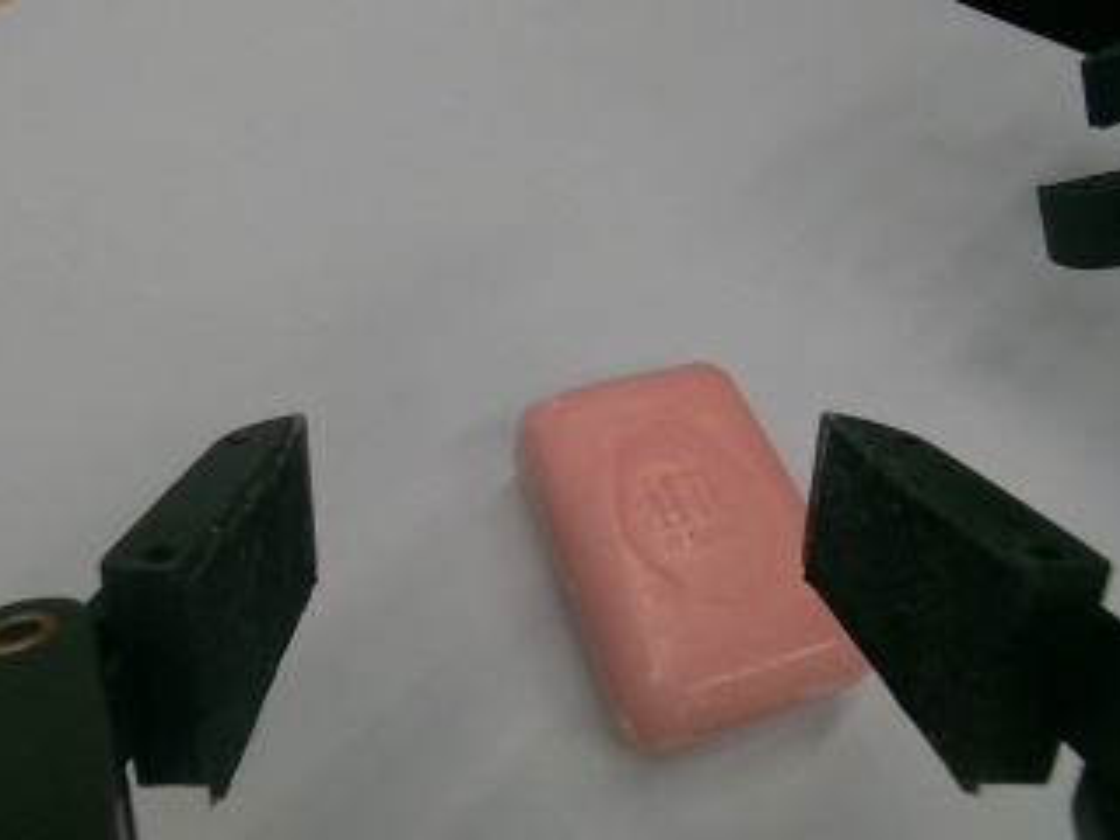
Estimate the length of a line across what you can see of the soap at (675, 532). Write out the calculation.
Physical span ≈ 7.7 cm
Edge pixels: (615, 378), (749, 720)
Span in the image = √((749 − 615)² + (720 − 378)²) = 367 px
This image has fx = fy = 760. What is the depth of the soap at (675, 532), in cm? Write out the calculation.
Depth = focal length × physical span / span in the image = 760 × 7.7 / 367 = 15.9 cm
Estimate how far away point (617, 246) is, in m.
0.240
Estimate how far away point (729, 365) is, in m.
0.214
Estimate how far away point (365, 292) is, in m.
0.226
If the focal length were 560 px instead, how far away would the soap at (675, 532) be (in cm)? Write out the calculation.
Depth = focal length × physical span / span in the image = 560 × 7.7 / 367 = 11.7 cm
